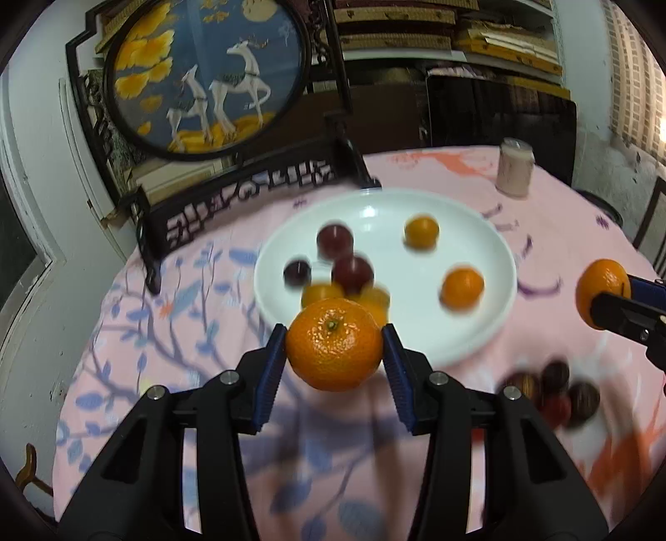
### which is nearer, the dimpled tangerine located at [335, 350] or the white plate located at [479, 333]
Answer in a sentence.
Weighing the dimpled tangerine located at [335, 350] against the white plate located at [479, 333] for camera distance, the nearer is the dimpled tangerine.

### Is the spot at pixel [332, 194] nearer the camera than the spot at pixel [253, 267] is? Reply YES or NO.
NO

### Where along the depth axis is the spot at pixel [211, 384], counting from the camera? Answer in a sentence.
The camera is separated from the spot at pixel [211, 384] by 72 millimetres.

